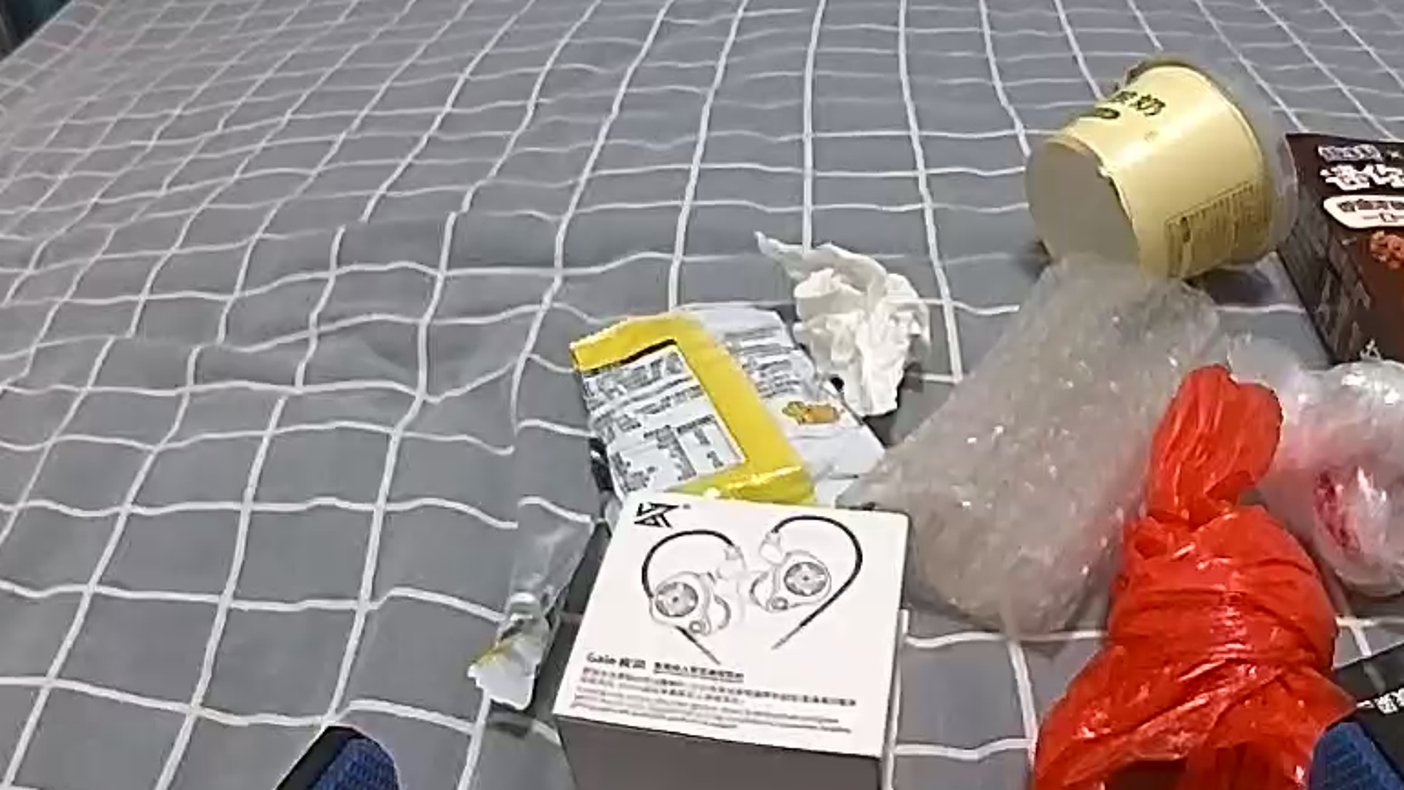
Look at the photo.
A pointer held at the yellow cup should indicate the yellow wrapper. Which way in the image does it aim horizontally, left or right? left
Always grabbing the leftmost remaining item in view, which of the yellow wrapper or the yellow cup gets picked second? the yellow cup
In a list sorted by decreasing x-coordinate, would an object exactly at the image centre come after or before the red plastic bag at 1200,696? after
